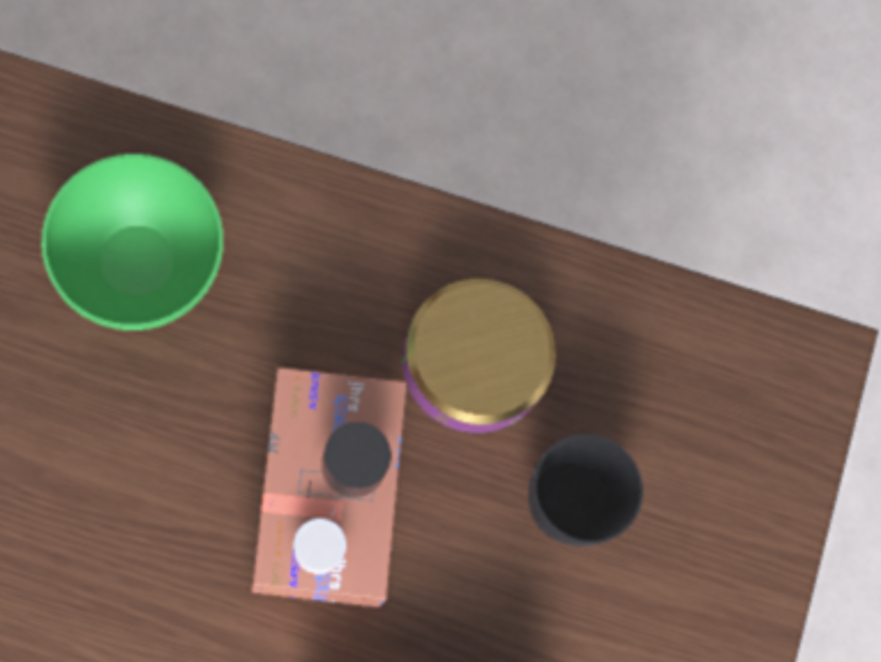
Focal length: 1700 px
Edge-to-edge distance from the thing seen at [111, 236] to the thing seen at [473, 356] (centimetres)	11.4
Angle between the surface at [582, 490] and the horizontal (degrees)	0
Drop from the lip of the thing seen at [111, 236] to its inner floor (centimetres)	4.2
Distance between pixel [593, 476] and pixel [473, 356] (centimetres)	9.9
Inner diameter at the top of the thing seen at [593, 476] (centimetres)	5.7
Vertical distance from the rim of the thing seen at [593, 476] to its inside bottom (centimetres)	5.2
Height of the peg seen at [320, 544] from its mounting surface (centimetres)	1.3
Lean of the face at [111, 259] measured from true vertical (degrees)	88
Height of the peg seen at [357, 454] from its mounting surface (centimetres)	3.4
